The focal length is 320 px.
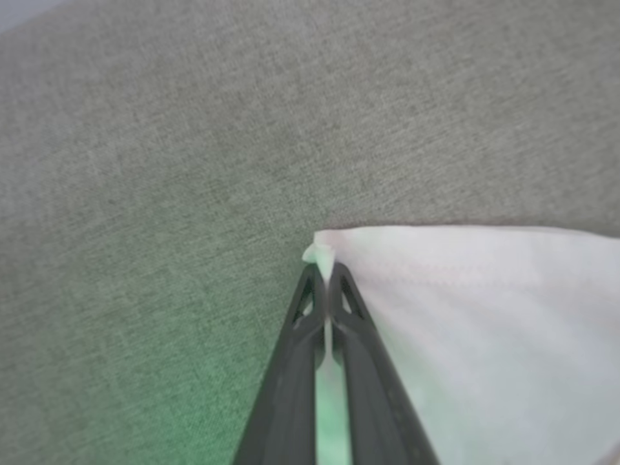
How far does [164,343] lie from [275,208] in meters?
0.06

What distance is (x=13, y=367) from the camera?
110 mm

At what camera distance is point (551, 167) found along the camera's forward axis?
0.332 feet

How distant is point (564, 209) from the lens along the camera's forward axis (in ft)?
0.33

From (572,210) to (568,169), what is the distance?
0.01m

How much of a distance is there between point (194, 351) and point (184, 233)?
39mm

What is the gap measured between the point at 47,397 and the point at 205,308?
0.06m

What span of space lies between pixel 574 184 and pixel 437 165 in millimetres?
49

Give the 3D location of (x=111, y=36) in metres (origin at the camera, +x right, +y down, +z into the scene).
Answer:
(-0.071, -0.070, 0.111)

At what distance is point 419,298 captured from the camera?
0.10m

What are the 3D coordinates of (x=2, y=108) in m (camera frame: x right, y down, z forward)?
(-0.108, -0.043, 0.110)

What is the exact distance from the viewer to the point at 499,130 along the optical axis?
10.2 centimetres

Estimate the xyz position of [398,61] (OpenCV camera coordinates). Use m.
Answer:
(0.030, -0.059, 0.104)

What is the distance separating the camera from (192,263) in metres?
0.11

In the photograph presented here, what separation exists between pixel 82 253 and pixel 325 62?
10.4cm

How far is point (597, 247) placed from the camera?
3.83 inches

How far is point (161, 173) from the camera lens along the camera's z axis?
106 millimetres

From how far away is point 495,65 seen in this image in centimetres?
10.3
